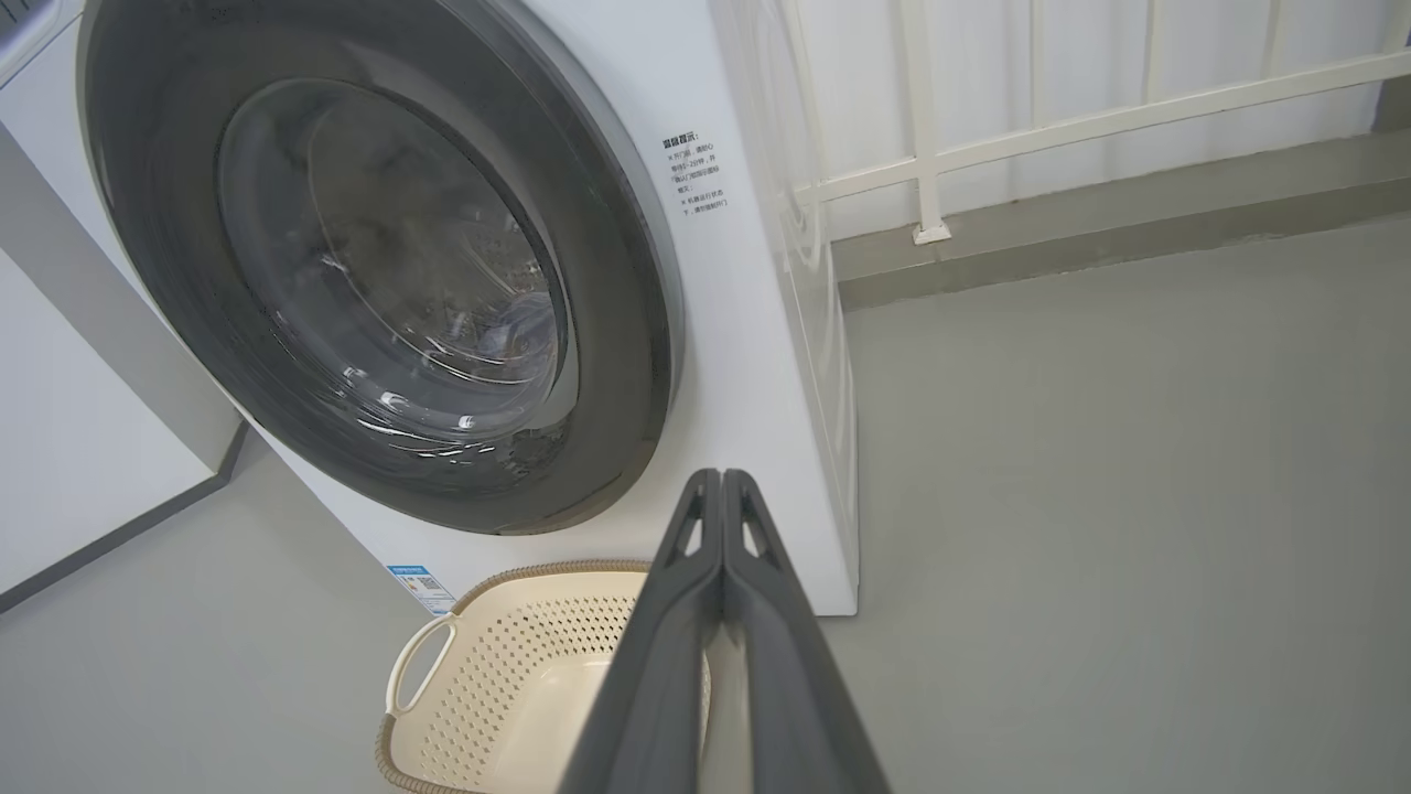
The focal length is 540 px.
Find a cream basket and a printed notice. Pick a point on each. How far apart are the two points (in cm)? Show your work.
Cream basket: at (482, 735), depth ~ 54.8 cm
Printed notice: at (692, 163), depth ~ 31.9 cm
Difference in the image plane ~ 53.1 cm
Depth difference = 54.8 - 31.9 = 22.9 cm
Total distance = sqrt(difference in the image plane**2 + depth difference**2) = sqrt(53.1**2 + 22.9**2) = 57.8 cm
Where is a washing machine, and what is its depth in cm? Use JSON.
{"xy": [610, 279], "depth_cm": 32.5}
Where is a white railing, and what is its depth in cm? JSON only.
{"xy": [1275, 86], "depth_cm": 84.8}
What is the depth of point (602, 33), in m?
0.289
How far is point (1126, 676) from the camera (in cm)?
43.3
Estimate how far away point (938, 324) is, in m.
1.001
